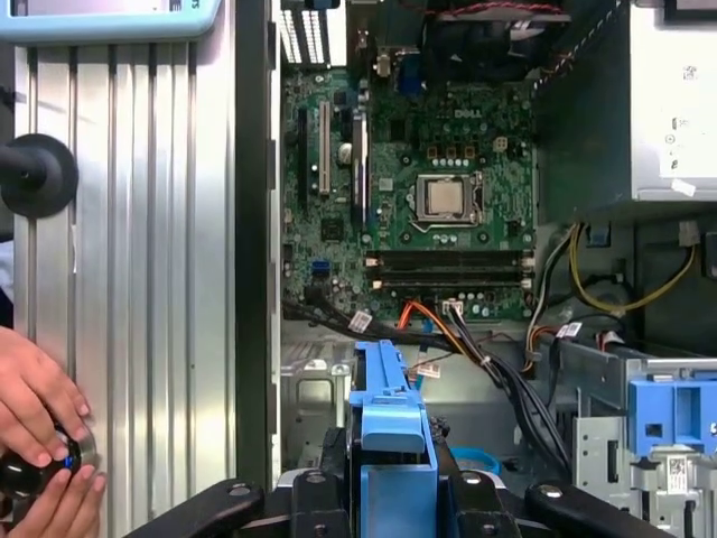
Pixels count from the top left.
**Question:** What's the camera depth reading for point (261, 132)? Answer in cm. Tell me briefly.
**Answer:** Close to 27.3 cm.

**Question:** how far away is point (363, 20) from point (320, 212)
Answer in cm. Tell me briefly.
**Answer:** Roughly 16.7 cm in a straight line.

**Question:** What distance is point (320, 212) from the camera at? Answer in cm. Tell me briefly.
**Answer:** The depth is 42.8 cm.

